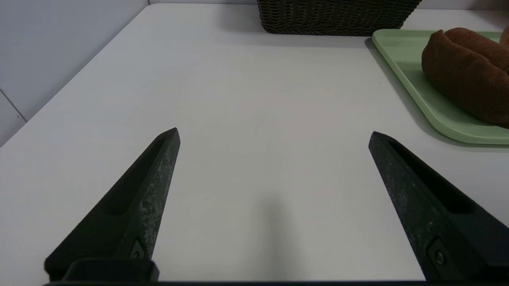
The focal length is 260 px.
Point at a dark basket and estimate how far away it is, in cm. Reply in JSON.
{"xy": [338, 15], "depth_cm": 40.7}
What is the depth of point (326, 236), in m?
0.182
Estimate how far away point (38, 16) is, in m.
0.292
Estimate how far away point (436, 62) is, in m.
0.296
